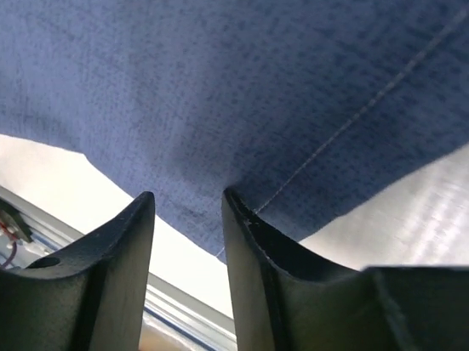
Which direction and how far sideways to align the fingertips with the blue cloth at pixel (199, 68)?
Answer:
Right: 0.5 cm.
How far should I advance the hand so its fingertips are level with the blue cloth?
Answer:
1.3 cm.
